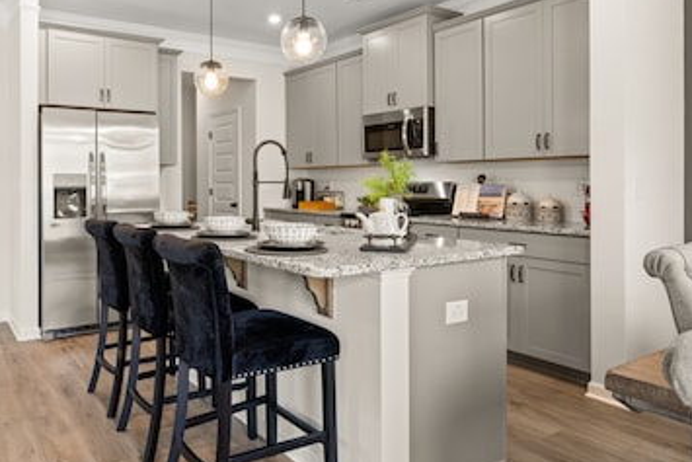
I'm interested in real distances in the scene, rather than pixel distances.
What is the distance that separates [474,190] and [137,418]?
3043mm

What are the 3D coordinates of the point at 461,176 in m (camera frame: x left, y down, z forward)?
(-0.95, -0.49, 4.93)

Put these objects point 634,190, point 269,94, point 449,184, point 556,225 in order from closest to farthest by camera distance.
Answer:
point 634,190
point 556,225
point 449,184
point 269,94

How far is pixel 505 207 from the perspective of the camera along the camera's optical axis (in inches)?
176

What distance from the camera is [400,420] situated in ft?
7.16

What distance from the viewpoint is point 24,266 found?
161 inches

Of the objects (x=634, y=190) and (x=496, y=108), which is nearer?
(x=634, y=190)

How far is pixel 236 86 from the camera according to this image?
20.6 feet

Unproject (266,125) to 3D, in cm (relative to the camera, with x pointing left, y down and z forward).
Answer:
(93, -121, 620)

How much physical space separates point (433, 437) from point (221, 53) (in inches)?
183

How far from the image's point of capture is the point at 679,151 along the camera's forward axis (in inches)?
142

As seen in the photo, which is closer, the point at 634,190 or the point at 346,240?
the point at 346,240

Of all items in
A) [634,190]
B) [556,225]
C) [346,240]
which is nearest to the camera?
[346,240]

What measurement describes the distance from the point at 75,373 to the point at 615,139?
3.52 m

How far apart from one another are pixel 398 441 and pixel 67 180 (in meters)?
3.36

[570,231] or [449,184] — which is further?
[449,184]

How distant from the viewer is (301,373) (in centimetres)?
255

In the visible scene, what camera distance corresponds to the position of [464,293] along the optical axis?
7.84 ft

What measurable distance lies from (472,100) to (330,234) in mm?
2122

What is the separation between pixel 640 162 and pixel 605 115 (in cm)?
32

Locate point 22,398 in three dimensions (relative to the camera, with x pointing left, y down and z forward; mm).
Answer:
(1871, 965, 3079)

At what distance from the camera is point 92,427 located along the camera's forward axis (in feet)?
9.07

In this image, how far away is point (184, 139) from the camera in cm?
701
